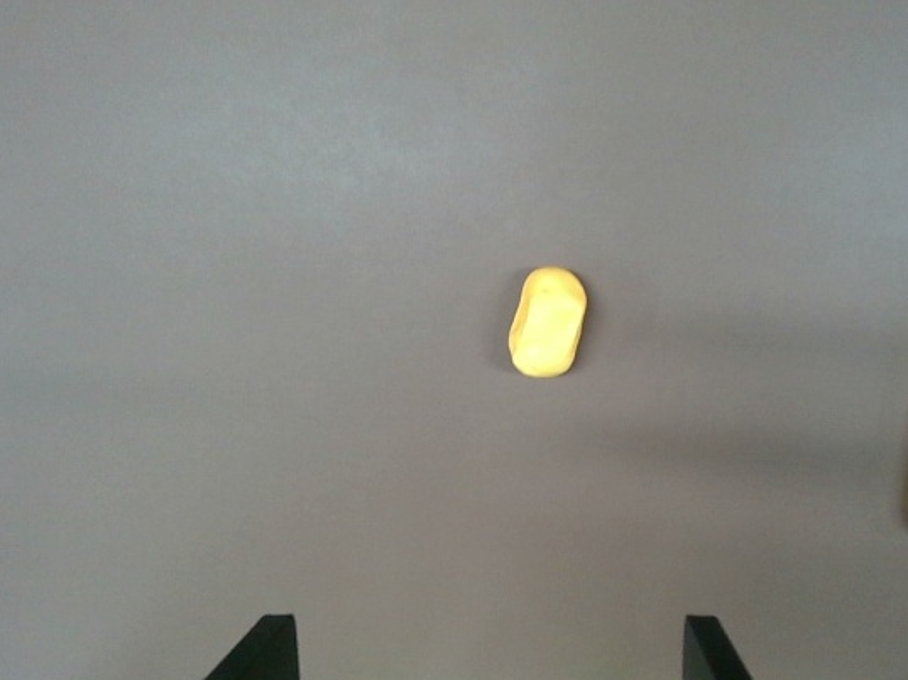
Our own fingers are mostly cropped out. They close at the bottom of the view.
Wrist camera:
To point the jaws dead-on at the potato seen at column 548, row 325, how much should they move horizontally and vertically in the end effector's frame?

23 mm to the right, then 100 mm up

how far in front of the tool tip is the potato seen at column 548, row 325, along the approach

392 mm

